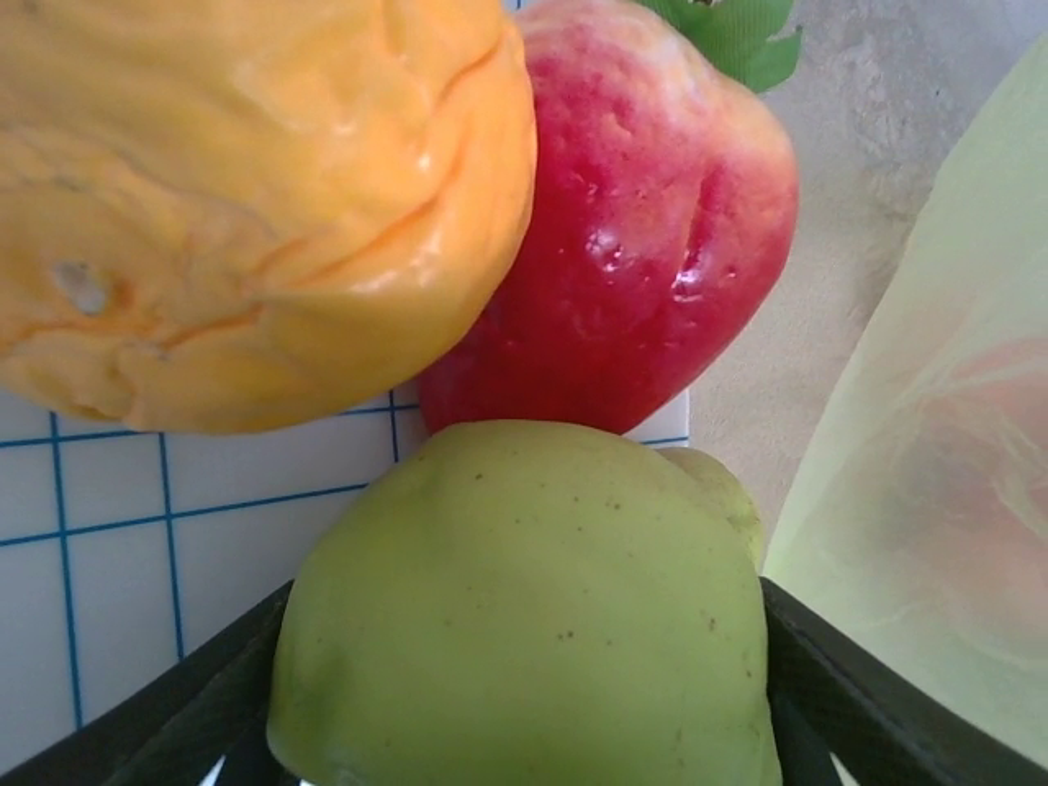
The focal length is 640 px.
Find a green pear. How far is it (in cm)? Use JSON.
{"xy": [524, 606], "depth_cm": 6.8}
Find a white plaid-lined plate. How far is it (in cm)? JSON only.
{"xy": [131, 541], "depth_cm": 8.8}
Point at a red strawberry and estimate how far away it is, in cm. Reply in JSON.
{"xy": [639, 246], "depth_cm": 8.4}
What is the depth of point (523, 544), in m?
0.071
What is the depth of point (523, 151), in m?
0.063
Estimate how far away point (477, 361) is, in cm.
9.3
